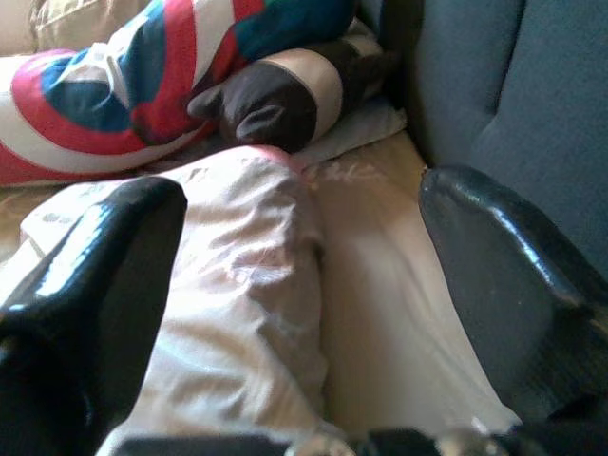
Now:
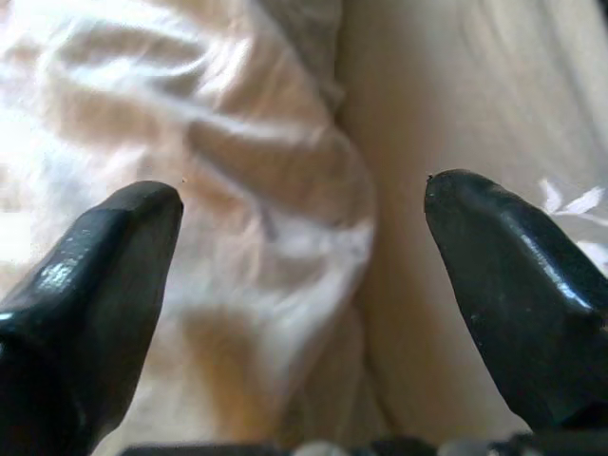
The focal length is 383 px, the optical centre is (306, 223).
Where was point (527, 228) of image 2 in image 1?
on the gripper
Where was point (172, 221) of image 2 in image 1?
on the gripper
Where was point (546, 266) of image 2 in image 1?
on the gripper
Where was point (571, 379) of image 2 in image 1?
on the gripper
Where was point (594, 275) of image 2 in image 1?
on the gripper
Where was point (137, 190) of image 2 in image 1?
on the gripper
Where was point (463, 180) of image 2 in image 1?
on the gripper
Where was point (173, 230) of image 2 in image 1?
on the gripper
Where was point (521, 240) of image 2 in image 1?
on the gripper
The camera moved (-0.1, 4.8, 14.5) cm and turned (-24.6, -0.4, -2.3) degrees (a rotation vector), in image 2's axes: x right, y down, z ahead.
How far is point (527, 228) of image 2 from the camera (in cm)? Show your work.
In image 1: it moves with the camera, so can't triangulate
Depth by eye ≈ 6.6 cm
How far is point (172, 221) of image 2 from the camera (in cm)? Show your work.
In image 1: it moves with the camera, so can't triangulate
Depth by eye ≈ 9.3 cm
